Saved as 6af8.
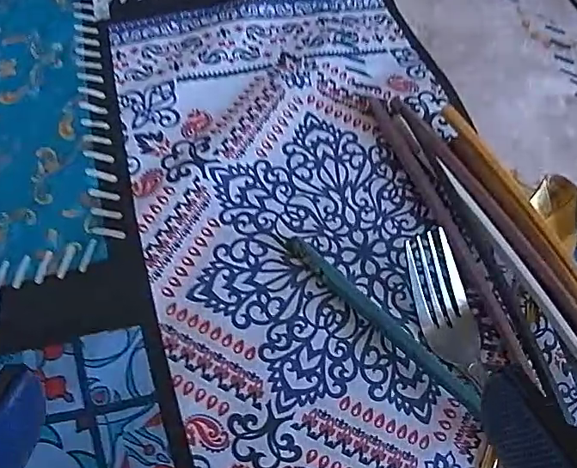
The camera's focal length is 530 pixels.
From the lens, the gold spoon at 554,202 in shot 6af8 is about 23.4cm away.
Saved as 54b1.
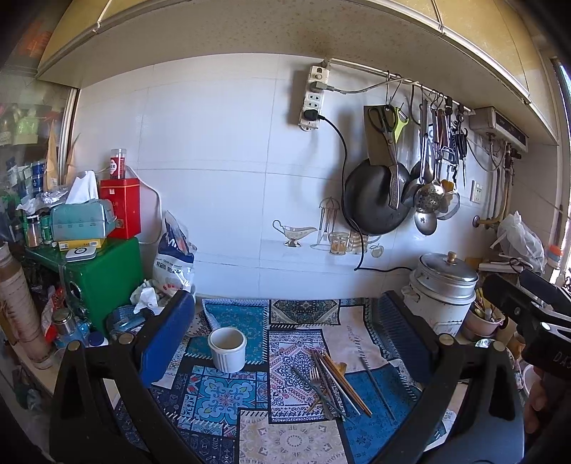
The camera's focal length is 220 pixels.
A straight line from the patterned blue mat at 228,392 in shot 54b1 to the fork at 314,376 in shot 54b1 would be 21.9cm long.
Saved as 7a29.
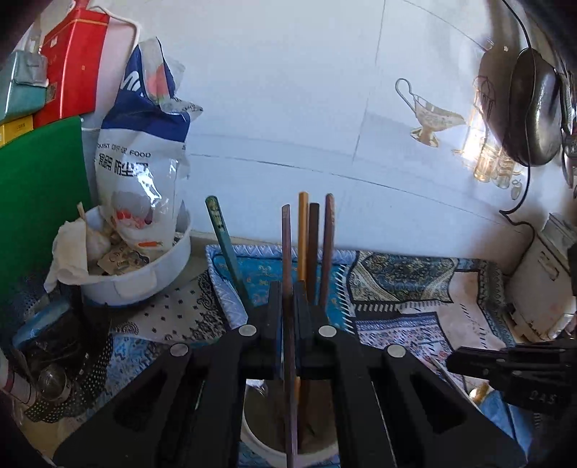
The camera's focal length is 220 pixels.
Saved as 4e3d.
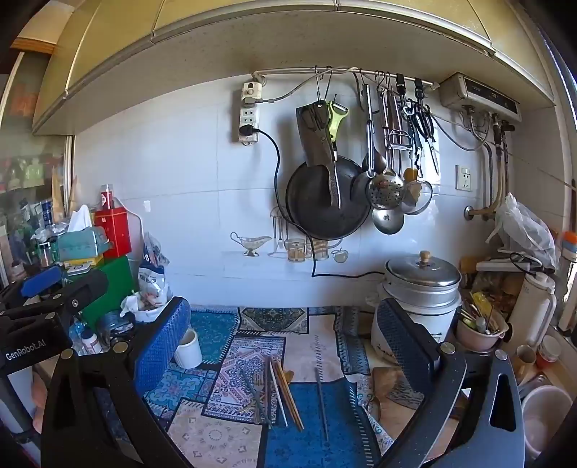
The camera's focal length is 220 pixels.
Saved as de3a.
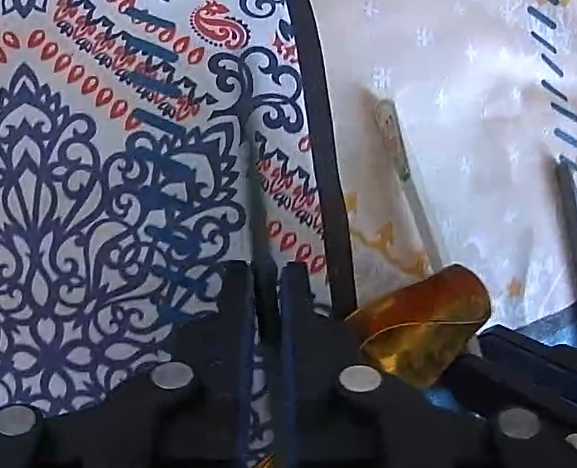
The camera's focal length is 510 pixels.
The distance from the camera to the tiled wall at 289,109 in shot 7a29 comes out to 24.6cm.
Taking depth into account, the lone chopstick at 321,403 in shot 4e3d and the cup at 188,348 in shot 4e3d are 36.5cm apart.
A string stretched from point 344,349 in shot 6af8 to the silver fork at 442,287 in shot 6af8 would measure 5.2cm.
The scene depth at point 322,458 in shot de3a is 7.2cm.
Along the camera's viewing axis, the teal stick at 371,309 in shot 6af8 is 20.8cm out.
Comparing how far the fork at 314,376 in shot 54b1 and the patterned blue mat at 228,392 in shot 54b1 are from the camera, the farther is the fork.
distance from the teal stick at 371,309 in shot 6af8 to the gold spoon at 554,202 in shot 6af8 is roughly 10.9cm
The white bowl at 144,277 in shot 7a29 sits 17.8cm from the camera.
